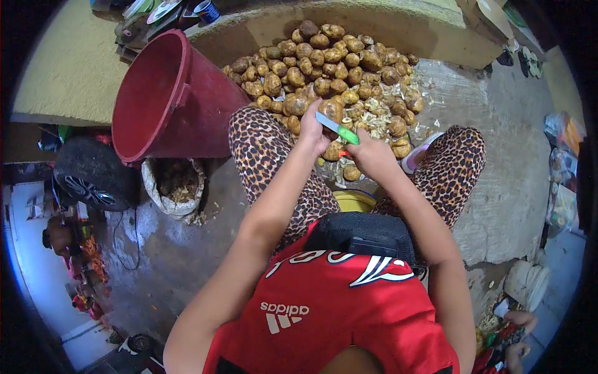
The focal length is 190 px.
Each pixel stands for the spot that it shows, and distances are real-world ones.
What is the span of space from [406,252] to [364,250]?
94 millimetres

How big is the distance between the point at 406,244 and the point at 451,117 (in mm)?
736

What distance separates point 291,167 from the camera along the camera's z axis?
1.135 ft

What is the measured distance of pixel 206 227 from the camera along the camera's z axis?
0.940 meters

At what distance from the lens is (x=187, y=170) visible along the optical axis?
2.717 ft

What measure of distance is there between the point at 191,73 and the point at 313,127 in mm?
364

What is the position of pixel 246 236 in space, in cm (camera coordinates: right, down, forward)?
(-9.0, 8.8, 32.0)

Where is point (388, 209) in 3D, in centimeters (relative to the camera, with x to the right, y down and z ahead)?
(20.5, 5.4, 40.1)

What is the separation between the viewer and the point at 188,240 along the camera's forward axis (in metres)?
0.951

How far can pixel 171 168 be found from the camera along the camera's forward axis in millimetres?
852

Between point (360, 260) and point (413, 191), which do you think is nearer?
point (360, 260)

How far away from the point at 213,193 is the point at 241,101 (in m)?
0.489

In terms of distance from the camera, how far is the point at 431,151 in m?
0.383

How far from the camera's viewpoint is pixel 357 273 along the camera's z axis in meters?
0.224

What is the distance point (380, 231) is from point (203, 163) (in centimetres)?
89.0

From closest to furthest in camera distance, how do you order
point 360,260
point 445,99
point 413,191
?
point 360,260 < point 413,191 < point 445,99

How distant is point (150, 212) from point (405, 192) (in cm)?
140.4

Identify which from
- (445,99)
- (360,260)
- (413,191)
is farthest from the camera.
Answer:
(445,99)

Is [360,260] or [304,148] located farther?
[304,148]

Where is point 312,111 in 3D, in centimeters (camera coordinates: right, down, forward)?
(2.8, -14.0, 34.4)

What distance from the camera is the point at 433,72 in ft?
2.063

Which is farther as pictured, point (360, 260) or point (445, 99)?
point (445, 99)

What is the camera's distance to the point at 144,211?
40.86 inches
